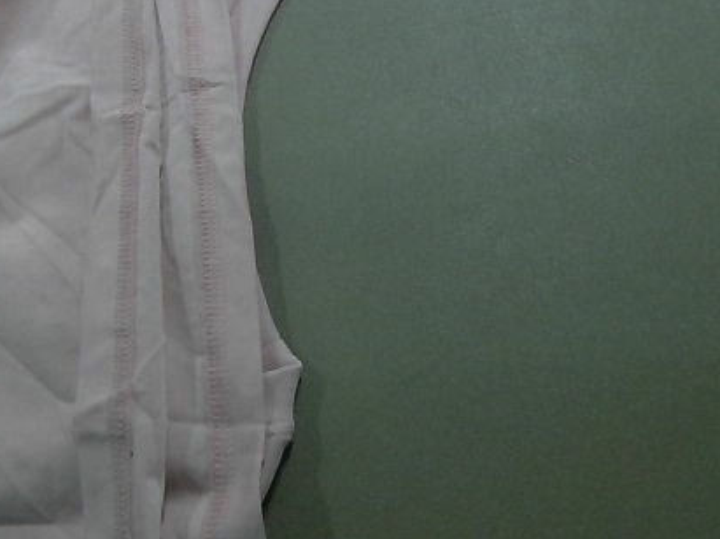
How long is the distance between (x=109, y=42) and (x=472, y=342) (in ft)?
0.583

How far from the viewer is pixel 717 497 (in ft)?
0.827

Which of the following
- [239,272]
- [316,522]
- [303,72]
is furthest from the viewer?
[303,72]

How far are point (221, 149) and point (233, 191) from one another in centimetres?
1.8

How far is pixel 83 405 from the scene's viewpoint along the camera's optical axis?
26.8 centimetres

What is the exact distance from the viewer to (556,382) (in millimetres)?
264

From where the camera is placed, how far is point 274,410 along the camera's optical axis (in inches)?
10.43

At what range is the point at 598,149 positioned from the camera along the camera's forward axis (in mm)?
285

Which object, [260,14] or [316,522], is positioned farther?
[260,14]

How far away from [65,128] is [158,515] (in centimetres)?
14.5

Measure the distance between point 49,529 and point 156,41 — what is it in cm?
17.9

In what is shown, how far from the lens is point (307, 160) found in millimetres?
290

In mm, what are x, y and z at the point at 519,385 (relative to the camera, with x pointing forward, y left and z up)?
(264, -50, -37)

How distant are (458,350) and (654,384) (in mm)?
60

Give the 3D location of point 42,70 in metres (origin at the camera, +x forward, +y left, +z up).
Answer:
(0.305, 0.125, 0.078)

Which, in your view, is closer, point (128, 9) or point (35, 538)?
point (35, 538)

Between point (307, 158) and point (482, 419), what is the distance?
10.8 centimetres

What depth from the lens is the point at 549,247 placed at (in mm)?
276

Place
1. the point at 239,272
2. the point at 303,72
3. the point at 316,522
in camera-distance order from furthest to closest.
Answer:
the point at 303,72 > the point at 239,272 > the point at 316,522

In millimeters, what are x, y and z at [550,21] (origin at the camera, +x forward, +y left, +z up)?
(300, -70, 91)

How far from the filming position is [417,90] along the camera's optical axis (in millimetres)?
295

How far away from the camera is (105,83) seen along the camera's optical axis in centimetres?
30.1
